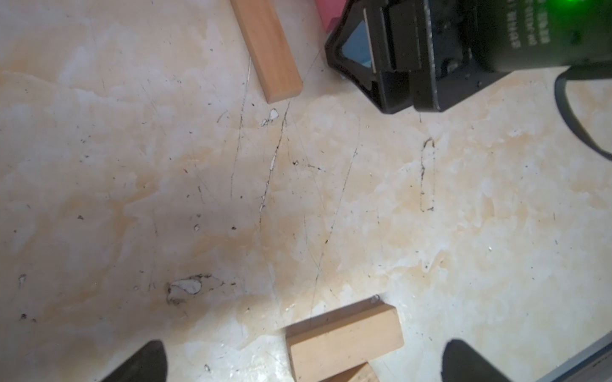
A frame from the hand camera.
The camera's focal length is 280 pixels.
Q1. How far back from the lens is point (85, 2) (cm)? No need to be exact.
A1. 18

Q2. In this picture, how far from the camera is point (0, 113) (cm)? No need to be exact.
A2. 16

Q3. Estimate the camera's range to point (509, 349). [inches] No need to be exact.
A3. 9

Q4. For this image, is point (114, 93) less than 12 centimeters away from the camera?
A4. nope

